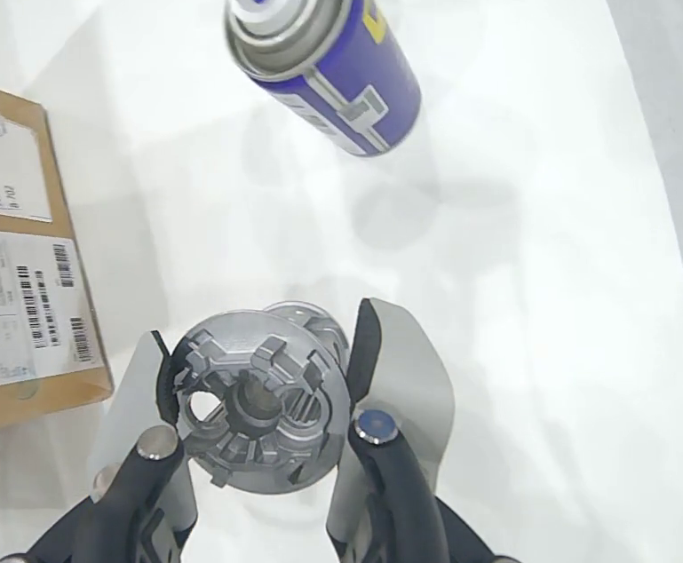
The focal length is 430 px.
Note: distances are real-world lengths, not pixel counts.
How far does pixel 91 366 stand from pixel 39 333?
0.042 m

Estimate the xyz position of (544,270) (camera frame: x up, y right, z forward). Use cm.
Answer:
(0.3, 8.3, 19.0)

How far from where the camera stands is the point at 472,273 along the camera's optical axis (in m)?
0.201

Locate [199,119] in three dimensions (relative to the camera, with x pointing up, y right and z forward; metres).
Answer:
(0.096, -0.086, 0.253)

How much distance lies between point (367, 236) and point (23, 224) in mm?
239

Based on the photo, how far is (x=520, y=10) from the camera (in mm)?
190

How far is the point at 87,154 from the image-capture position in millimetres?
292

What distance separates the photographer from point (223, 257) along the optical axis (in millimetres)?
250

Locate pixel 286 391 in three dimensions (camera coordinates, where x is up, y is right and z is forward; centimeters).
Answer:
(-2.9, -1.5, 10.9)

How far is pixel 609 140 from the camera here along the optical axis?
0.181 m

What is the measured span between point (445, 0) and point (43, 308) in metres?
0.295

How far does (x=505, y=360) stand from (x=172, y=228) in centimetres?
20.4

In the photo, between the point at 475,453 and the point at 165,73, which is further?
the point at 165,73

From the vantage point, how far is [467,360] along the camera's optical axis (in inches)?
7.95

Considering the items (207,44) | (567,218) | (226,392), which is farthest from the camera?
(207,44)

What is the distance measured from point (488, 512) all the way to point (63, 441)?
1.055ft

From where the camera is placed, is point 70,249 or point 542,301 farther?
point 70,249

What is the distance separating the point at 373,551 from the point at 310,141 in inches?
7.74

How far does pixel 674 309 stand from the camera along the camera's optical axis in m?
0.175

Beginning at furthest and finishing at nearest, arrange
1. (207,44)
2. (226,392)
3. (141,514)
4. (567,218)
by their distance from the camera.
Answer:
1. (207,44)
2. (567,218)
3. (226,392)
4. (141,514)

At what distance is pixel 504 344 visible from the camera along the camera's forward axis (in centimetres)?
19.6

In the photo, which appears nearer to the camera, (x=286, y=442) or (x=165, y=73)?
(x=286, y=442)

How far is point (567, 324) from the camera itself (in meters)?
0.187
